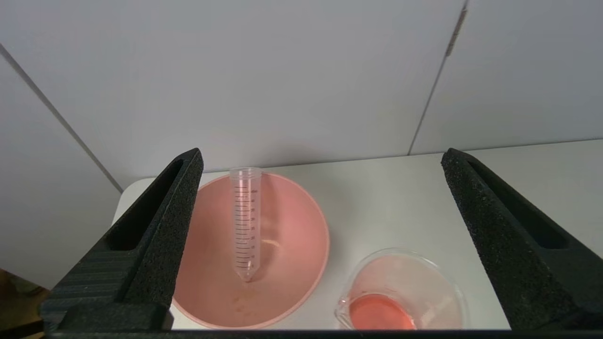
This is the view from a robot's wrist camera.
depth to the pink bowl at (294, 236):
12.7 inches
camera proximity the spot at (177, 77) vs the spot at (81, 14):
the spot at (81, 14)
camera range to the container at (405, 292):
11.5 inches
the spot at (303, 117) camera distance:
13.7 inches
the spot at (16, 274) depth from viewpoint:
26.6 inches
measured distance the pink bowl at (294, 236) to the spot at (288, 95):
5.9 inches
